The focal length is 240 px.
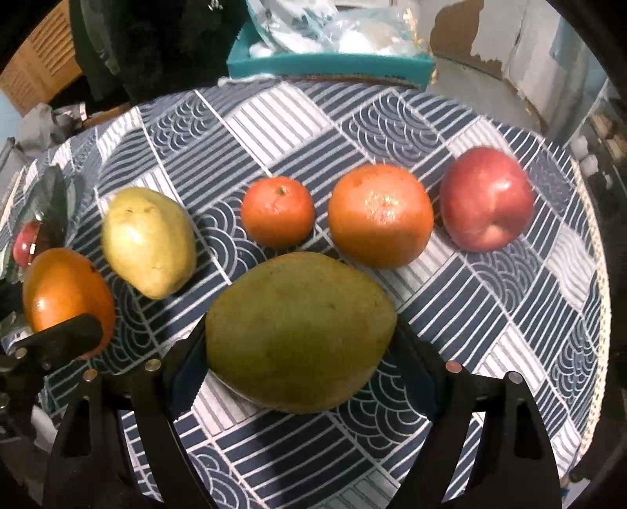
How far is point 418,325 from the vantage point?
140mm

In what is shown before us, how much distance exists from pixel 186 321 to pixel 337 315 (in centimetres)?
11.3

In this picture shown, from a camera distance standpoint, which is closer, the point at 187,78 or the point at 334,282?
the point at 334,282

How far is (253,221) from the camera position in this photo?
0.14 m

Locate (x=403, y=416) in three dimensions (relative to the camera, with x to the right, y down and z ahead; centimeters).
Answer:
(6.2, 10.2, 11.6)

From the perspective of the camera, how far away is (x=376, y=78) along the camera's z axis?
0.30 metres

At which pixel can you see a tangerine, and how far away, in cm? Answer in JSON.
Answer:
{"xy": [277, 212], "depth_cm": 13.2}

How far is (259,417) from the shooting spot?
12.1 centimetres

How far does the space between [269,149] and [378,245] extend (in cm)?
12.6

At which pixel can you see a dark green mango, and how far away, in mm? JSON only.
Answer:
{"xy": [300, 331], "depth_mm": 81}

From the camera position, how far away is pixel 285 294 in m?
0.09

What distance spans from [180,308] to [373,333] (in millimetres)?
129

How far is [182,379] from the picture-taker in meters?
0.07

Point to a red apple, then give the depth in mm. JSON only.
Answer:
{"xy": [486, 198], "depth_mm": 105}

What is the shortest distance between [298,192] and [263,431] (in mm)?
145

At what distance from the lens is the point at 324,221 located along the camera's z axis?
0.554 ft

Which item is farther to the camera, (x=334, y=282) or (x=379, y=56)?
(x=379, y=56)

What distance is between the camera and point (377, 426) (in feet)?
0.38

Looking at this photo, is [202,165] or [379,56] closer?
[202,165]

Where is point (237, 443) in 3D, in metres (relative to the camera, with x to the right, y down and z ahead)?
(-0.041, 0.117, 0.111)
